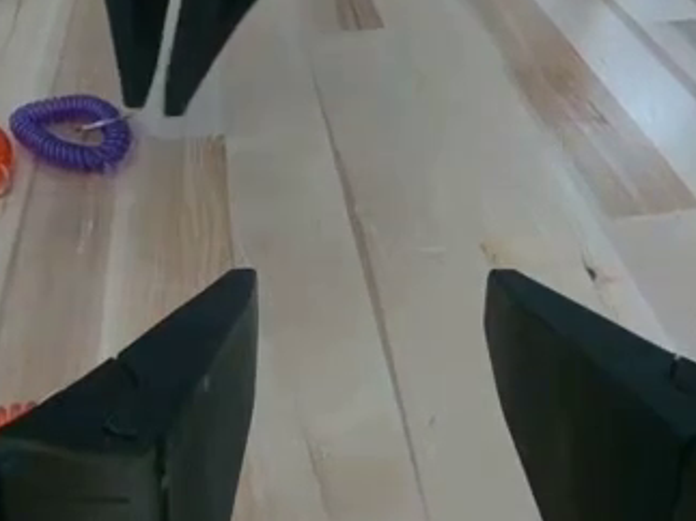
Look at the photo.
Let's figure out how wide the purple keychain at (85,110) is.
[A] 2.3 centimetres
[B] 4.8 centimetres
B
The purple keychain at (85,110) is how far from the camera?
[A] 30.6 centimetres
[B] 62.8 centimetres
A
